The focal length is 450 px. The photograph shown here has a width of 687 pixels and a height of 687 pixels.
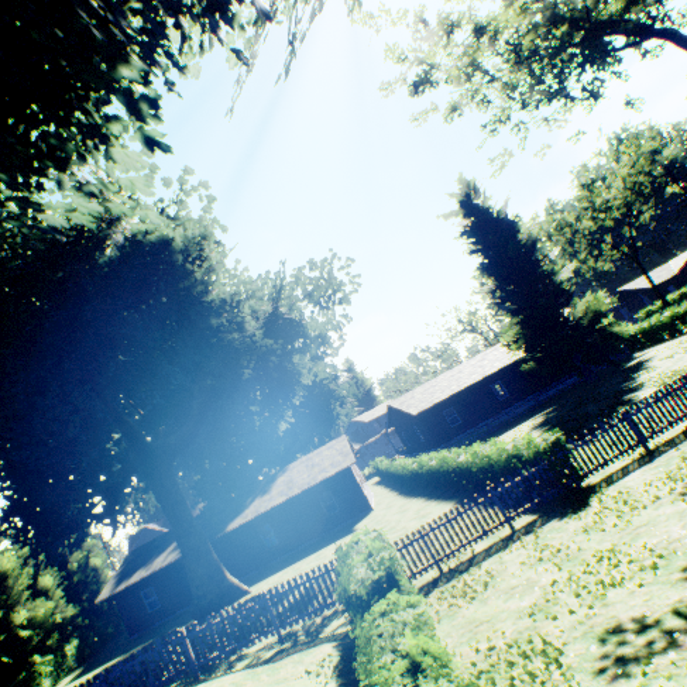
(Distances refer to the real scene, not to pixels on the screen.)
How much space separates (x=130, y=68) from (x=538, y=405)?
42.2 metres

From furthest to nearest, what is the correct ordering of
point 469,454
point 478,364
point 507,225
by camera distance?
point 478,364
point 507,225
point 469,454

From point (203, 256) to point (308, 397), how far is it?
110 ft

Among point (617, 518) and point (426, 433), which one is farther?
point (426, 433)

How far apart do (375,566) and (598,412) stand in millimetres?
20239

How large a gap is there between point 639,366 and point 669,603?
30.7 m

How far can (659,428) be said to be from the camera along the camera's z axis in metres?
15.0

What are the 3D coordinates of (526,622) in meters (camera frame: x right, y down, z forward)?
(3.38, 5.23, 8.31)

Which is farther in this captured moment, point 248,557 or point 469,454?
point 248,557

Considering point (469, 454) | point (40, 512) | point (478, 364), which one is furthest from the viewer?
point (478, 364)

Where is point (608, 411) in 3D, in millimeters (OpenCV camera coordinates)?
(12905, 3495, 23341)

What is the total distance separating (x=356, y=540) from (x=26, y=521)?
22.7 metres

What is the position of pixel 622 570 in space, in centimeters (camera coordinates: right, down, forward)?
(515, 427, 856)

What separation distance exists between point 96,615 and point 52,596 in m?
5.76

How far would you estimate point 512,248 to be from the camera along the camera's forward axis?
3933cm

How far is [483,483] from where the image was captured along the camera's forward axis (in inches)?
799

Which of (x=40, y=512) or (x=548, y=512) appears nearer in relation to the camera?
(x=548, y=512)

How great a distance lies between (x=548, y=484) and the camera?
14138 mm

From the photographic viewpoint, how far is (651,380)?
2607 centimetres

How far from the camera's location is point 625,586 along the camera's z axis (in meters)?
8.00

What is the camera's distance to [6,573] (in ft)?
96.9

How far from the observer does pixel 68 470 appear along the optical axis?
22449 mm

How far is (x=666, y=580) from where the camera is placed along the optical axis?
7656 millimetres
